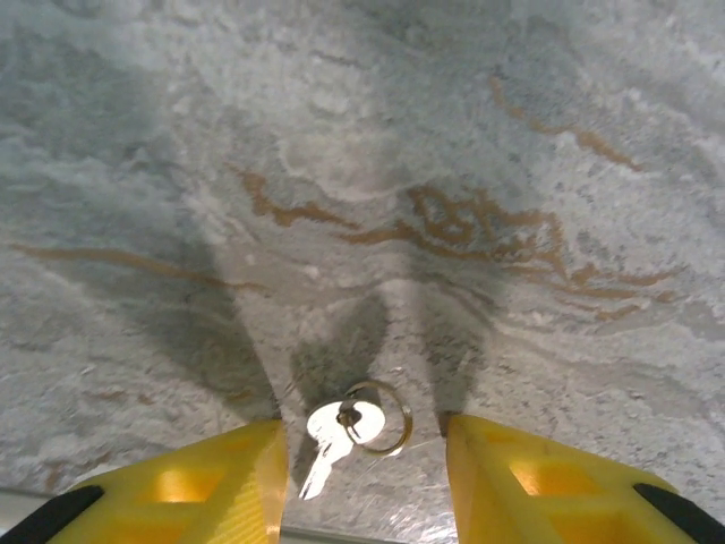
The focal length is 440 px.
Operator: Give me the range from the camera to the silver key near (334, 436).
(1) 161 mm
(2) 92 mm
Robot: 2
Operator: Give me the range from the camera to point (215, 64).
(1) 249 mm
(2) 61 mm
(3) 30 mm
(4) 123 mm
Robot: 2
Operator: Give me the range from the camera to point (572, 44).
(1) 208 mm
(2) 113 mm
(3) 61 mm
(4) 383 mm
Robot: 3
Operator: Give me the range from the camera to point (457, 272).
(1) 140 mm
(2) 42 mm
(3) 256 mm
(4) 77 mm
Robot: 4
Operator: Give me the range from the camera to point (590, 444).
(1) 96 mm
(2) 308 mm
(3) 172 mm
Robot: 1
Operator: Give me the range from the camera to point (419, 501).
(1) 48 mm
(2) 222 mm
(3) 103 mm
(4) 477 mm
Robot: 3
